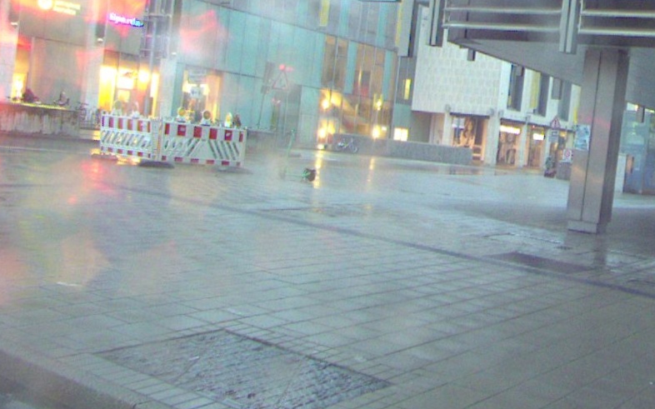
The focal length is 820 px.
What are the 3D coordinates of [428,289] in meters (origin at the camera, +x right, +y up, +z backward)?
(0.96, -0.77, -7.69)

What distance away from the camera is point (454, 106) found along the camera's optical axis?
250 feet

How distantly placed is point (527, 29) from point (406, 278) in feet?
20.3

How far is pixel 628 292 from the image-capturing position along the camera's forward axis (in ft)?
27.6

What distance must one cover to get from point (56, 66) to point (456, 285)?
50271mm

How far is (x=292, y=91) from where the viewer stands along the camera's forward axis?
2552 centimetres

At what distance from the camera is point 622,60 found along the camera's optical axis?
13.3m

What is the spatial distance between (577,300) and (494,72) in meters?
67.8

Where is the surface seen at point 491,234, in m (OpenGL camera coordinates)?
(2.57, -0.46, -12.68)

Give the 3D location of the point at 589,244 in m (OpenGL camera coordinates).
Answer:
(4.32, -0.65, -13.12)

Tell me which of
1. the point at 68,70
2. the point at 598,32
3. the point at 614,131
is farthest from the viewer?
the point at 68,70

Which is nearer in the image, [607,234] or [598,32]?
[598,32]

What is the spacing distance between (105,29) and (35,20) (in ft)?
13.9

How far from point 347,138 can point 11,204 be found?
168 ft

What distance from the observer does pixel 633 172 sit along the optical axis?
132 ft

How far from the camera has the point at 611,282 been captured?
8955 mm

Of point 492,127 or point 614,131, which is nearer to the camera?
point 614,131

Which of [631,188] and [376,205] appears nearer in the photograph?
[376,205]

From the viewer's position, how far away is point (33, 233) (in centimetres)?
942

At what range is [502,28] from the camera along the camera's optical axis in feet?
42.5

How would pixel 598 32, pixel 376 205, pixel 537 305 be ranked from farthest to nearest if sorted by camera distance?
pixel 376 205 > pixel 598 32 > pixel 537 305

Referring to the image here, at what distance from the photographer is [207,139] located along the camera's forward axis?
20.8m

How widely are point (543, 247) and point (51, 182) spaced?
26.1 ft
